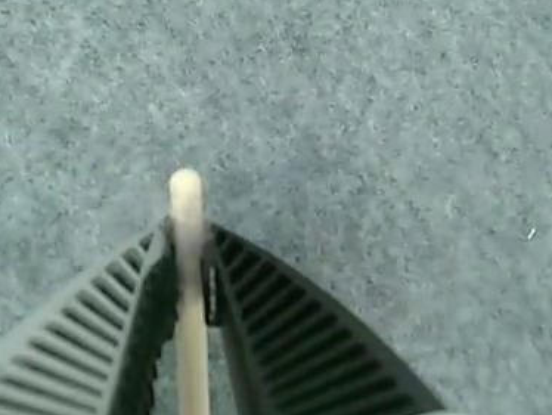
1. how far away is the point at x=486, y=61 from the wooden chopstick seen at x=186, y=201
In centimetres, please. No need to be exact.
16 centimetres
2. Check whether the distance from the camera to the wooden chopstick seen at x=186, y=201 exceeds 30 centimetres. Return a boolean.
false
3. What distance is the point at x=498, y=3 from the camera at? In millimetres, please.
257 millimetres
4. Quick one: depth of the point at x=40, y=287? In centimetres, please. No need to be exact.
16 centimetres
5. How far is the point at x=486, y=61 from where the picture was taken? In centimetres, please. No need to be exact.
25 centimetres
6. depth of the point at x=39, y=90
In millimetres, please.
167 millimetres
